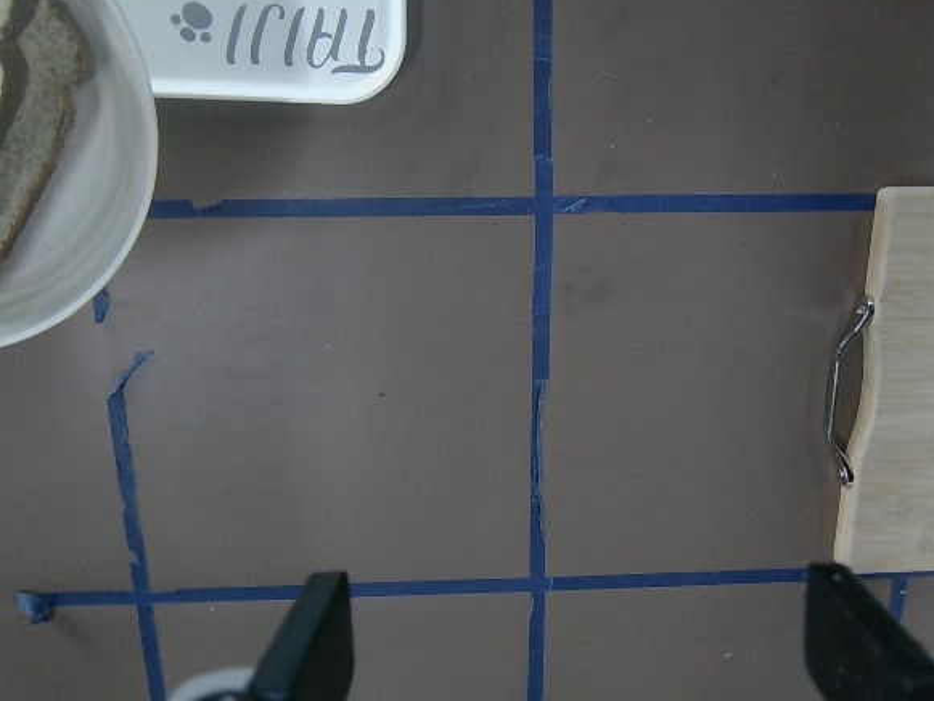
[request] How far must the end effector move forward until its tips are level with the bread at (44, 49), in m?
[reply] 0.188 m
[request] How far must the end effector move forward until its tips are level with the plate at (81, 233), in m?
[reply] 0.207 m
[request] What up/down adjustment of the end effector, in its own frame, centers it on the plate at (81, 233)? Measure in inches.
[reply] up: 2.9 in
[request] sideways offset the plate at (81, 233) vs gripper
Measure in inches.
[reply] left: 8.7 in
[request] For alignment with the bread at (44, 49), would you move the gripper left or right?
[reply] left
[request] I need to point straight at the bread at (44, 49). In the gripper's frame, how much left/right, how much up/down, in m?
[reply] left: 0.223 m; up: 0.156 m
